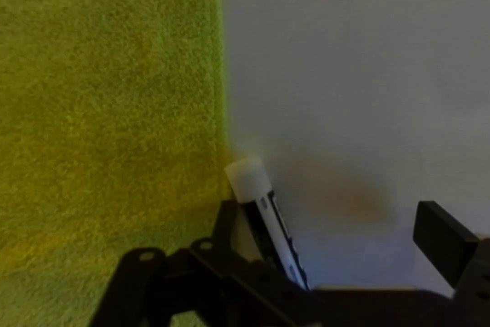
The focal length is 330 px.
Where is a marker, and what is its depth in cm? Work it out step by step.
Location: (249, 180)
Edges: (252, 233), (283, 221)
Apparent span = sqrt((283 - 252)^2 + (233 - 221)^2) = 33 px
Real span: about 1.7 cm
Depth = focal length * real span / apparent span = 330 * 1.7 / 33 = 17.0 cm
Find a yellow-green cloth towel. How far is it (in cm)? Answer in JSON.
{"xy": [100, 142], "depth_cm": 16.9}
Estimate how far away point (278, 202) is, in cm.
17.1
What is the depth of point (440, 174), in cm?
16.4
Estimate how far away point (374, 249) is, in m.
0.173
